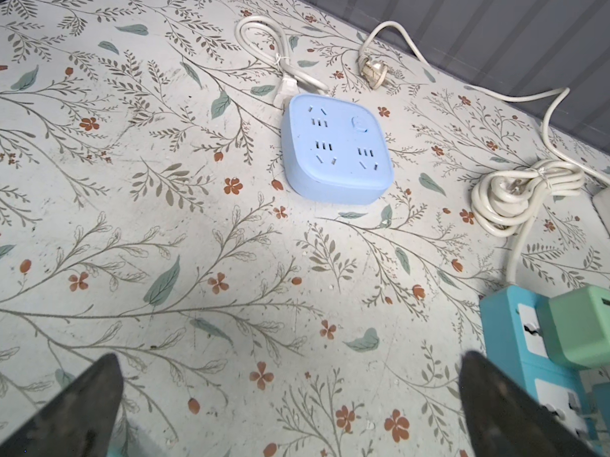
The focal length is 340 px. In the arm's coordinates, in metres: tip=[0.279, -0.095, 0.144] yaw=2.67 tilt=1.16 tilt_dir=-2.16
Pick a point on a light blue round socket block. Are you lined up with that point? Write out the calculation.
Light blue round socket block: pixel (337, 162)
Where the gripper would land if lowered vertically: (222, 424)
Offset right in the picture ≈ 0.072 m
Offset up in the picture ≈ 0.171 m
Picture right, in the arm's axes = (cos(yaw), sin(yaw)) = (cos(2.67), sin(2.67)) = (-0.891, 0.454)
Picture up, in the arm's axes = (-sin(yaw), cos(yaw)) = (-0.454, -0.891)
Move = offset right * picture right + offset up * picture up = 0.072 * (-0.891, 0.454) + 0.171 * (-0.454, -0.891) = (-0.142, -0.120) m
New position = tip + move = (0.279, -0.095) + (-0.142, -0.120) = (0.137, -0.215) m
Length of the move = sqrt((-0.142)^2 + (-0.120)^2) = 0.186 m
Lined up (within 0.02 m)? 0.186 >= 0.02, so no
